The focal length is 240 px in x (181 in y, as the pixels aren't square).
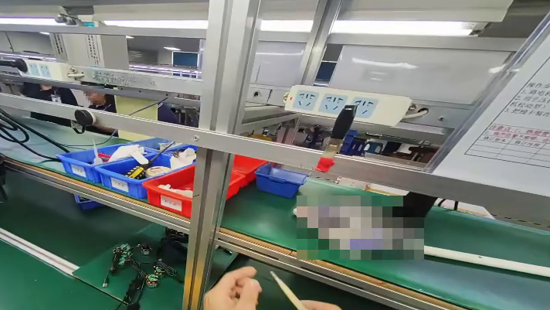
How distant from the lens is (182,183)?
438mm

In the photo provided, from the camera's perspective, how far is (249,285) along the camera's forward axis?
0.294 metres

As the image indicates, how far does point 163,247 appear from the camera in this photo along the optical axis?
809 mm

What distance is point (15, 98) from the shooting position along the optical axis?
37.5cm

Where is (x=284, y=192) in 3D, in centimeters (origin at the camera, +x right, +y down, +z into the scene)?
(2.4, 12.2, 59.8)

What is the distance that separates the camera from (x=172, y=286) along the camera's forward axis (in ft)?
2.033

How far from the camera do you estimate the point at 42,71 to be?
569 millimetres

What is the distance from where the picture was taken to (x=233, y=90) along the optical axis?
0.920 ft

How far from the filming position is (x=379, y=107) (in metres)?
0.418

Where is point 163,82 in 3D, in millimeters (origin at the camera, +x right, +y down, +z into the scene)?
(-238, -199, 534)

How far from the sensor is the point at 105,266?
65.7 cm
